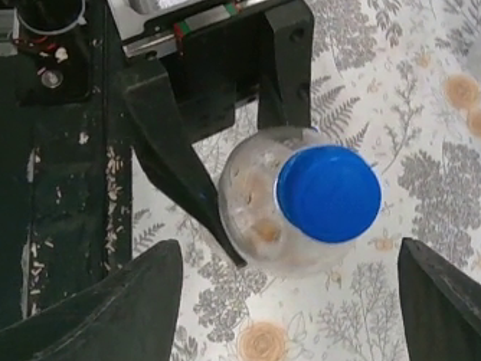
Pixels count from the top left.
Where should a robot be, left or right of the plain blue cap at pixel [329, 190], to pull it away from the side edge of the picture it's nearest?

left

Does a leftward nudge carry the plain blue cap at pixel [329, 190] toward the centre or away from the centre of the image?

toward the centre

